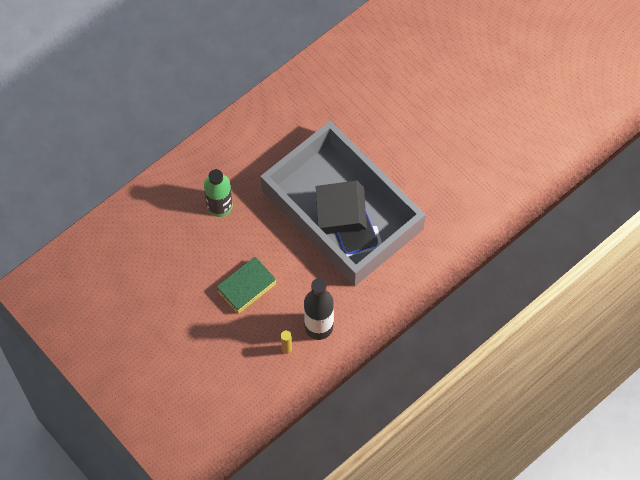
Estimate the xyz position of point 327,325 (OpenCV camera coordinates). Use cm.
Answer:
(1.5, 17.5, 344.0)

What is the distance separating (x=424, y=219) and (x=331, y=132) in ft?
0.925

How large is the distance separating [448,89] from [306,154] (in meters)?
0.365

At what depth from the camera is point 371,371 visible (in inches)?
173.37

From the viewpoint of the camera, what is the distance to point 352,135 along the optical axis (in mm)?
3692

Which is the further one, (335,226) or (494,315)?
(494,315)

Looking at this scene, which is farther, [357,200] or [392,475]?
[357,200]

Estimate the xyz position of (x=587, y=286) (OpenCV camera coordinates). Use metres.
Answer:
(0.488, 0.085, 3.060)

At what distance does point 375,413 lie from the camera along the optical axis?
14.297 feet

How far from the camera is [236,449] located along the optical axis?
3.408 metres

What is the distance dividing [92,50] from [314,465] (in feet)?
4.510

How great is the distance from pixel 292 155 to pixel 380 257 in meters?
0.293

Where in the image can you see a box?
[341,207]

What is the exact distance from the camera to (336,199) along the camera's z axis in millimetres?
3539

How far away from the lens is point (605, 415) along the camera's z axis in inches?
171.47

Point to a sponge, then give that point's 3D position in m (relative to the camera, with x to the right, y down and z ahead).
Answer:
(246,285), at (-0.154, 0.095, 3.520)

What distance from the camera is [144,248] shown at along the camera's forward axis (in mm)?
3585

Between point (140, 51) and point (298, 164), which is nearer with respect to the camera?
point (298, 164)

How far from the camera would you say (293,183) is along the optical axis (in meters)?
3.643
